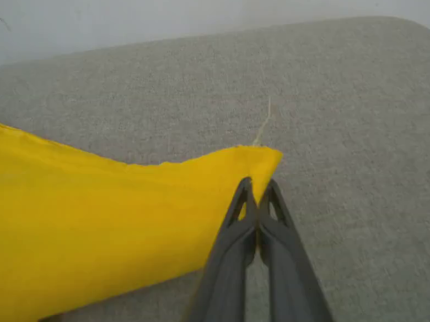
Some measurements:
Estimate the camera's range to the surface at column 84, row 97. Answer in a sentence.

The distance between the lens and the surface at column 84, row 97 is 249 mm.

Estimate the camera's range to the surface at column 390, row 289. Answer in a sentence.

The distance between the lens and the surface at column 390, row 289 is 127 mm.

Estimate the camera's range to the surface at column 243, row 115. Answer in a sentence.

The distance between the lens and the surface at column 243, row 115 is 210 mm.

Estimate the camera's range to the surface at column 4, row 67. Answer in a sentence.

The distance between the lens and the surface at column 4, row 67 is 314 mm.

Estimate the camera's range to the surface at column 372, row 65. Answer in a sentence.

The distance between the lens and the surface at column 372, row 65 is 237 mm.

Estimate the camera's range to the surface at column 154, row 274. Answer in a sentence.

The distance between the lens and the surface at column 154, row 274 is 142 mm.

